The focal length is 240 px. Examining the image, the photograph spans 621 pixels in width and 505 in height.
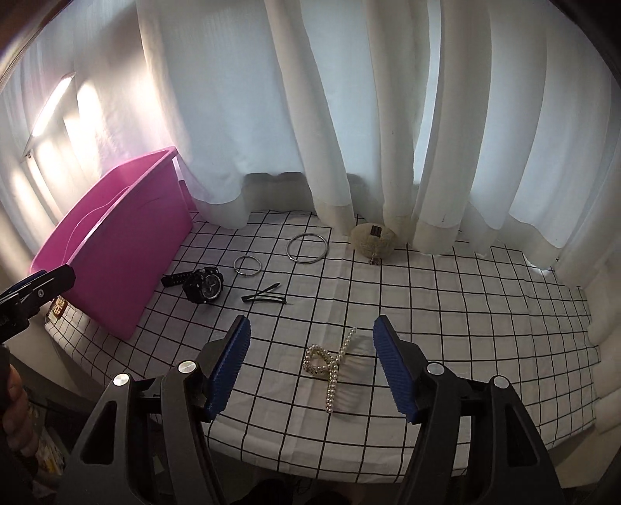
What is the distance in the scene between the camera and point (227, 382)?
7.9cm

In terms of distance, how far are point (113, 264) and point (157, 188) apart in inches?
5.97

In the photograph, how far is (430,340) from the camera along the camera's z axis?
28.7 centimetres

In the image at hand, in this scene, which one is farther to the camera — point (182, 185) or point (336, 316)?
point (182, 185)

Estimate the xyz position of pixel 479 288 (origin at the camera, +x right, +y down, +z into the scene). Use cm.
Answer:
(28.1, 3.9, 32.7)

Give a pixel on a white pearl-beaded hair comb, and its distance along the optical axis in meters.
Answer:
[330,363], 0.282 meters

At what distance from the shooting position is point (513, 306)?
0.962 feet

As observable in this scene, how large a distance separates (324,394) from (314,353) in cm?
5.6

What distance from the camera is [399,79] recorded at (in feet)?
0.654

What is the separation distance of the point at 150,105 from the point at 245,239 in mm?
376

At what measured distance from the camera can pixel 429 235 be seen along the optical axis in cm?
34.7

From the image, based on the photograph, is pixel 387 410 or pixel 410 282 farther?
pixel 410 282

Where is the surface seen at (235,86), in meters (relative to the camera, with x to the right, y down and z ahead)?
(-0.132, -0.306, 0.310)

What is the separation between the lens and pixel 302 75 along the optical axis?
0.715ft

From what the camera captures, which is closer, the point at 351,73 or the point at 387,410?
the point at 387,410

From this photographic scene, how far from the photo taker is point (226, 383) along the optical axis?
0.078 metres

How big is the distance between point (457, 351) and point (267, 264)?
0.325m

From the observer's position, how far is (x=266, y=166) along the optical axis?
0.424 metres
